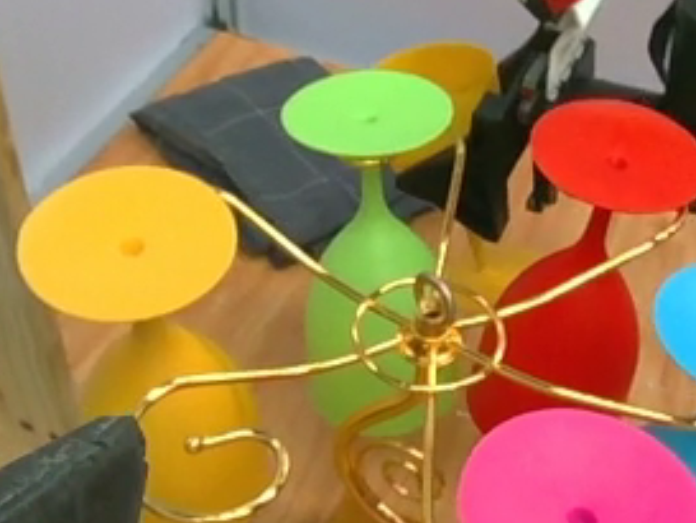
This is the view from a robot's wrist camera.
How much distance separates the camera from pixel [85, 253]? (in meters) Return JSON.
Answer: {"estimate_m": 0.36}
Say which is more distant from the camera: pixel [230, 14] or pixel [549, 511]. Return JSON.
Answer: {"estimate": "pixel [230, 14]"}
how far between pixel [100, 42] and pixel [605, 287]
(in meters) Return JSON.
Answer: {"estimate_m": 0.65}
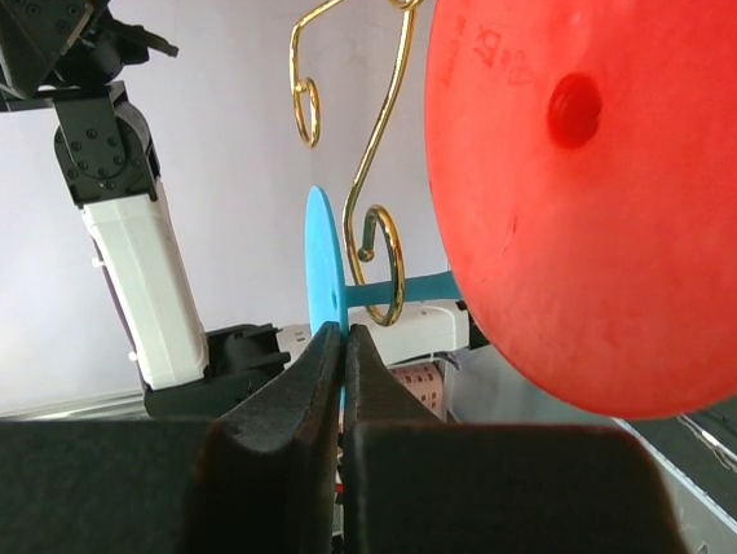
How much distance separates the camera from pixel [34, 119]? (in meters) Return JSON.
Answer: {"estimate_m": 0.63}
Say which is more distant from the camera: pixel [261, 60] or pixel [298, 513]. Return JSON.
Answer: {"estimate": "pixel [261, 60]"}
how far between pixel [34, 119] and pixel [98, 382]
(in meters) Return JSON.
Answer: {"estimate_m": 0.41}
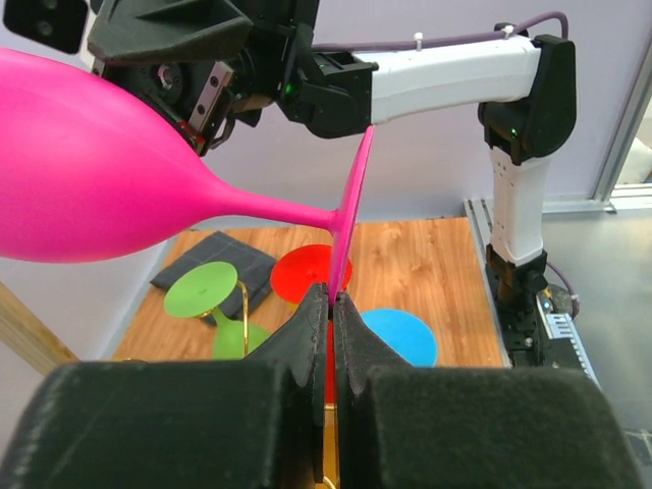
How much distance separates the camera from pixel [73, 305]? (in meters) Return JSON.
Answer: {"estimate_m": 0.71}
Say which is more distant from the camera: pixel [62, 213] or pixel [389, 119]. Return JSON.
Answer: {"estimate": "pixel [389, 119]"}
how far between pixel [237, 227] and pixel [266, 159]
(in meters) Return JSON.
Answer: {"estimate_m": 0.22}
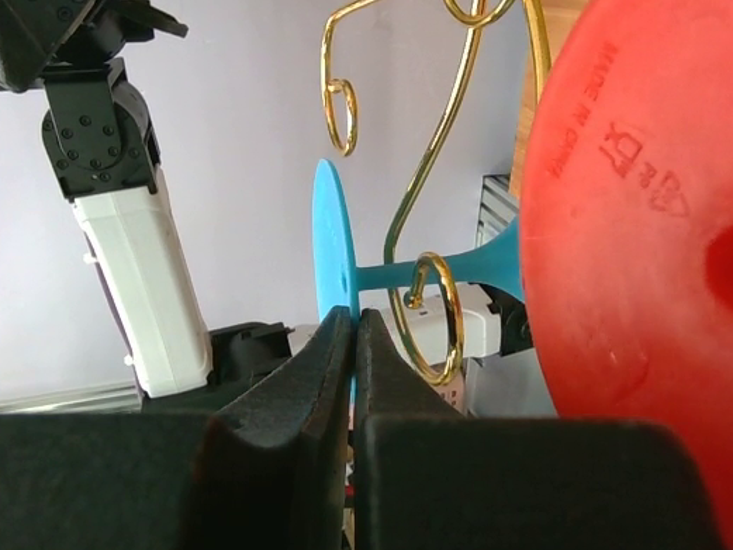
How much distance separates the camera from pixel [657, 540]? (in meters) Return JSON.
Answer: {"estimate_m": 0.03}
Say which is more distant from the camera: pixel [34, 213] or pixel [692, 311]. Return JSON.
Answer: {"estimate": "pixel [34, 213]"}
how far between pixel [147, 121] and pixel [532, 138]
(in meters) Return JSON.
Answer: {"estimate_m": 0.35}
